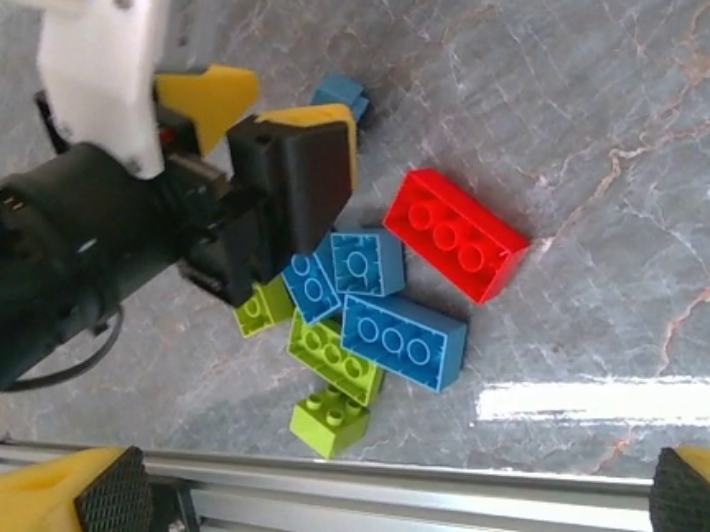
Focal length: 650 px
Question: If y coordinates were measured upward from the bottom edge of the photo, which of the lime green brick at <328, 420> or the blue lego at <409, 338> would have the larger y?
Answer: The blue lego.

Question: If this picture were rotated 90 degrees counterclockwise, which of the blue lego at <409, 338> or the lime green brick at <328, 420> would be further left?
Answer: The blue lego.

